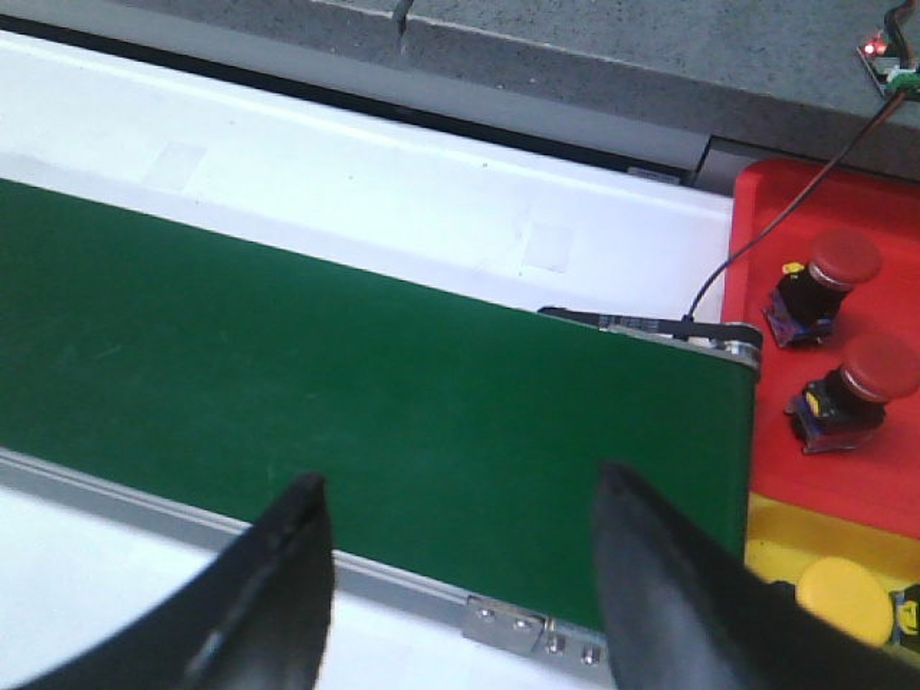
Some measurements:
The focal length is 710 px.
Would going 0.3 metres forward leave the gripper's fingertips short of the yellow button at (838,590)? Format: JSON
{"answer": false}
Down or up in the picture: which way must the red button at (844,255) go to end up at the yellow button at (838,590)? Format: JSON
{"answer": "down"}
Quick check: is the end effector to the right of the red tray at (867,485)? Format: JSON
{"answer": false}
